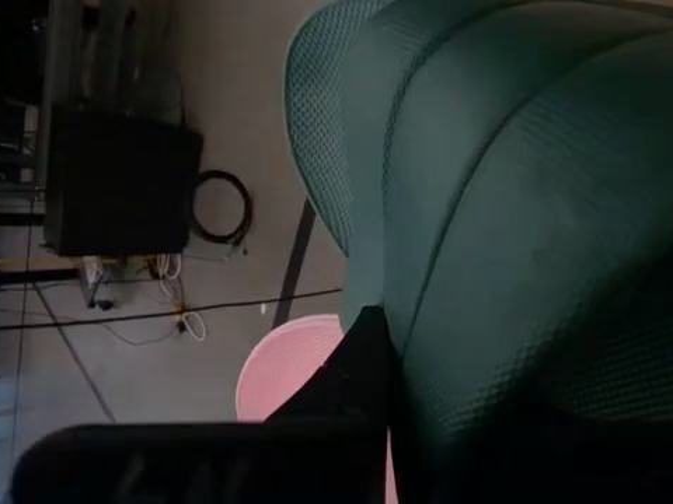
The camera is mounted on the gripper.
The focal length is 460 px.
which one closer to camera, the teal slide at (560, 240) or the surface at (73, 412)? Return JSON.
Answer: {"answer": "teal slide at (560, 240)"}
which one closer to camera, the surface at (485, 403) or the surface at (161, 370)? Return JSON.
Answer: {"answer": "surface at (485, 403)"}
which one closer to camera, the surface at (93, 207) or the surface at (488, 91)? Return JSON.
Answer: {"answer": "surface at (488, 91)"}
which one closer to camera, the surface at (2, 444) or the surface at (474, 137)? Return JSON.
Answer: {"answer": "surface at (474, 137)"}
